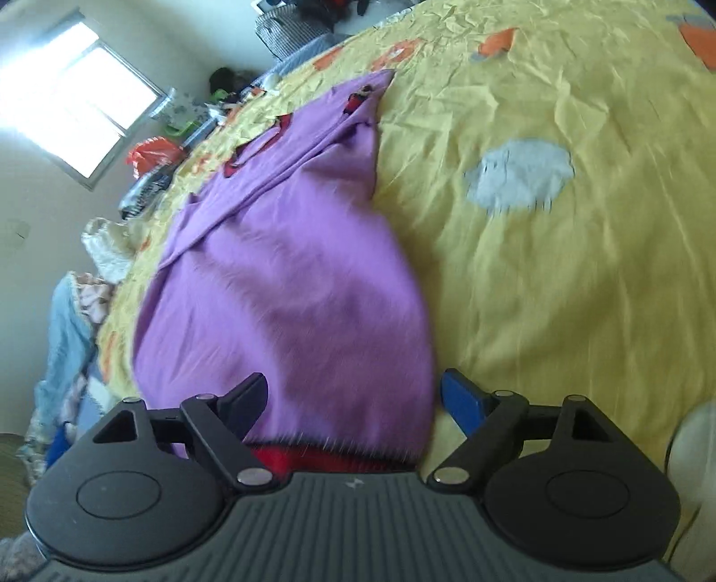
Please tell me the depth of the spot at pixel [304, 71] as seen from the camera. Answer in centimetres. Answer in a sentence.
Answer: Seen from the camera, the spot at pixel [304, 71] lies at a depth of 71.2cm.
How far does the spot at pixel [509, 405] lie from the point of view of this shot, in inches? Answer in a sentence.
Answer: The range from the camera to the spot at pixel [509, 405] is 3.4in.
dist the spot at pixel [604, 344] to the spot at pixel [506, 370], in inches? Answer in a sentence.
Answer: Measured point to point, the spot at pixel [604, 344] and the spot at pixel [506, 370] are 1.8in apart.
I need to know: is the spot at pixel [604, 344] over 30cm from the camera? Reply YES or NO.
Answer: NO
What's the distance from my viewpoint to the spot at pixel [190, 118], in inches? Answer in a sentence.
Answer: The spot at pixel [190, 118] appears at a camera distance of 85.2in.
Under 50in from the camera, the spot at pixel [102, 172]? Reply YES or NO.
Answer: NO
